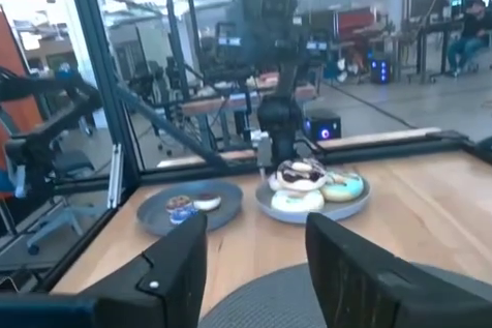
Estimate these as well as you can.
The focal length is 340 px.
* **side shift to align with the chocolate-iced donut @ (302, 173):** 11.1 cm to the right
* **the cream donut @ (287, 201) forward distance from tips along the gripper's axis:** 38.3 cm
* **hand lateral shift for the cream donut @ (287, 201):** 8.4 cm to the right
* **end effector approach offset of the chocolate-iced donut @ (302, 173):** 41.5 cm
